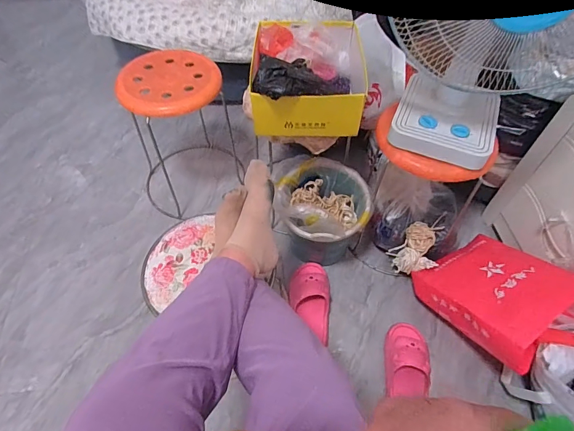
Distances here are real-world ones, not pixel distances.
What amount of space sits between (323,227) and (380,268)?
331mm

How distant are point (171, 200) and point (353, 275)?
2.275 feet

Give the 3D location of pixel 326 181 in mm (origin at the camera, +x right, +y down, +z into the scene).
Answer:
(116, -98, 1068)

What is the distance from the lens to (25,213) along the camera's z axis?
1.278m

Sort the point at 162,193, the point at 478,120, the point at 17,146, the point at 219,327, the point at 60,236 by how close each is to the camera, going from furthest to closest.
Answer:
the point at 17,146 > the point at 162,193 > the point at 60,236 > the point at 478,120 > the point at 219,327

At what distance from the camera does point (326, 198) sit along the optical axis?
107.1 cm

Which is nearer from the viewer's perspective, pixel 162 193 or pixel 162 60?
pixel 162 60

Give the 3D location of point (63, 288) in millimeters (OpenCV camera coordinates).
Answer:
(-665, 217, 1088)

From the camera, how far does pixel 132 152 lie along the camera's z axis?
1469 mm

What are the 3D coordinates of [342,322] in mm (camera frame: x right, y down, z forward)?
(156, 304, 1035)

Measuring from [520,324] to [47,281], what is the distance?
1.268 metres

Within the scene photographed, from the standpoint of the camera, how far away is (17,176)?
1.406 meters

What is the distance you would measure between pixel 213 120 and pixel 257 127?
2.430 feet

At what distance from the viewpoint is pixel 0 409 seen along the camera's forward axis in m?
0.921

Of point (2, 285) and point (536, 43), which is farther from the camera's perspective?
point (2, 285)

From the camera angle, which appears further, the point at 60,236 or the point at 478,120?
the point at 60,236

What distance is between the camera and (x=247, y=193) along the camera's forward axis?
738mm

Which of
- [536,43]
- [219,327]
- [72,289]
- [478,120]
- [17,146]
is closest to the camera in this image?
[219,327]

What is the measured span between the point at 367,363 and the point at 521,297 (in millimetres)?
404

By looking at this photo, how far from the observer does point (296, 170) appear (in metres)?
1.033

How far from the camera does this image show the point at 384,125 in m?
0.892

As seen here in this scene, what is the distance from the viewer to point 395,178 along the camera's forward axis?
113.4 centimetres

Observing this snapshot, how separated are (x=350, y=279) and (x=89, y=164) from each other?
1.096 metres
